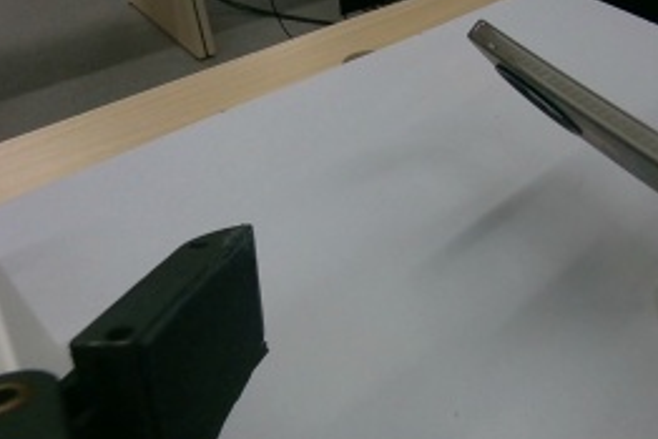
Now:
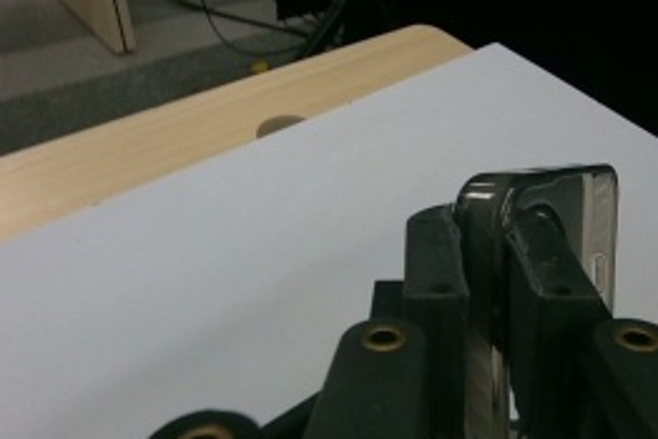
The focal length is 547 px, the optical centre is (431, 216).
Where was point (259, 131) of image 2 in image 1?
[342, 63]
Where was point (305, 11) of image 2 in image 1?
[366, 5]
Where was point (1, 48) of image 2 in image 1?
[103, 63]
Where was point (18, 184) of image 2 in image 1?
[157, 108]
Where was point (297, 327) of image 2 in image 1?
[388, 189]
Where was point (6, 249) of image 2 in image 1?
[158, 143]
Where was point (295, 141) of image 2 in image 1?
[374, 63]
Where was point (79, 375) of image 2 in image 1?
[223, 220]
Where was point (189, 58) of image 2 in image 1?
hidden
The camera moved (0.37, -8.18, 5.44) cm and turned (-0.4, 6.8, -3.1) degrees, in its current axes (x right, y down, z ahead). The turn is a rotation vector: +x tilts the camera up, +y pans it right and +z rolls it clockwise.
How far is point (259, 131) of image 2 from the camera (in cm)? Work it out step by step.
Same point in image 1: (342, 63)
Lens distortion: small
With the camera's turn undone = (342, 63) rotated by (0.4, -6.8, 3.1) degrees = (282, 48)
Shift in y = 48 - 131 = -83 px
Pixels from centre = 48 - 216 = -168 px
Depth = (focal length * move down - pixels from centre * move ahead) / shift = (547 * (-8.18) - (-168) * 5.44) / (-83) = (-4474.46 - (-913.92)) / (-83) = -3560.54 / (-83) = 42.9 cm
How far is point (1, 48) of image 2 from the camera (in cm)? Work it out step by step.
Same point in image 1: (103, 63)
Lens distortion: small
With the camera's turn undone = (103, 63) rotated by (0.4, -6.8, 3.1) degrees = (17, 25)
Shift in y = 25 - 48 = -23 px
Pixels from centre = 25 - 216 = -191 px
Depth = (focal length * move down - pixels from centre * move ahead) / shift = (547 * (-8.18) - (-191) * 5.44) / (-23) = (-4474.46 - (-1039.04)) / (-23) = -3435.42 / (-23) = 149.4 cm
